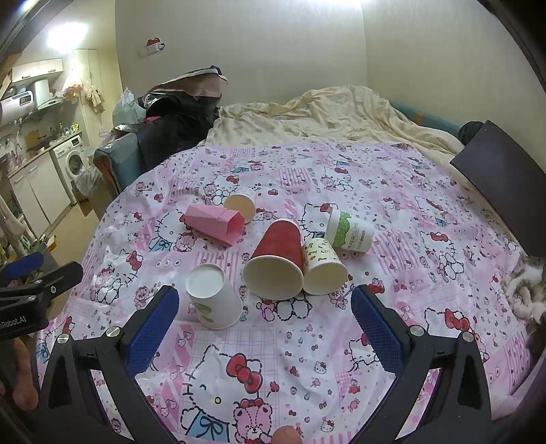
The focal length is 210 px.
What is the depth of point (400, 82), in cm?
92.1
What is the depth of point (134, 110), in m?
0.888
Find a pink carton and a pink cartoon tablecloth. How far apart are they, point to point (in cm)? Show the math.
Pink carton: pixel (215, 223), depth ≈ 38.7 cm
Pink cartoon tablecloth: pixel (426, 239), depth ≈ 34.0 cm
Difference across the image ≈ 43.0 cm
Depth difference = 38.7 - 34.0 = 4.7 cm
Straight-line distance = √(difference across the image² + depth difference²) = √(43.0² + 4.7²) = 43.3 cm
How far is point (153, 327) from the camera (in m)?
0.078
